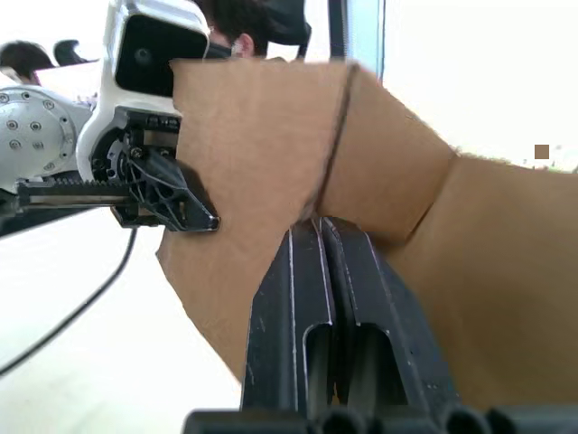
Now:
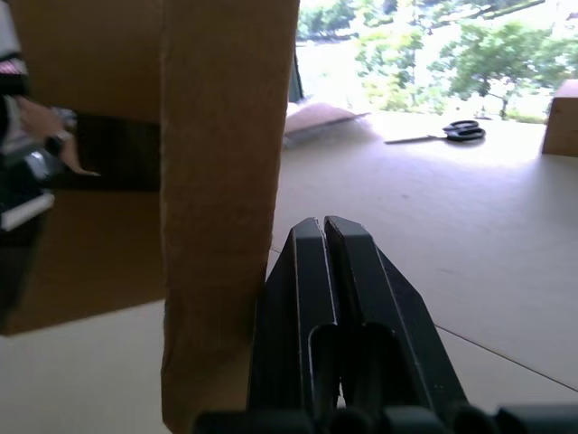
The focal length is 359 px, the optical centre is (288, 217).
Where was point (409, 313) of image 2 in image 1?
on the gripper
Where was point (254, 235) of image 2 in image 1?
moved
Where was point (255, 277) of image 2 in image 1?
on the gripper
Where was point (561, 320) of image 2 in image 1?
out of view
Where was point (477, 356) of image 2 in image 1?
out of view
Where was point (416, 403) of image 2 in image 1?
on the gripper
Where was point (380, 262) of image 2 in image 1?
on the gripper
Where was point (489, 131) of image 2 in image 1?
out of view
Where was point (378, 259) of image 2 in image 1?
on the gripper
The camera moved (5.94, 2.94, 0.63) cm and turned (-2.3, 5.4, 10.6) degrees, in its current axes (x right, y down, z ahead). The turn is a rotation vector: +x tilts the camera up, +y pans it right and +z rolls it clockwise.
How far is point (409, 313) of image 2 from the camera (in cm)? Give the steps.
Match in image 1: it moves with the camera, so can't triangulate
Depth ≈ 6.3 cm
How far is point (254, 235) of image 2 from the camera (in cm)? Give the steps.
Match in image 1: it moved, so can't triangulate
Depth ≈ 7.4 cm
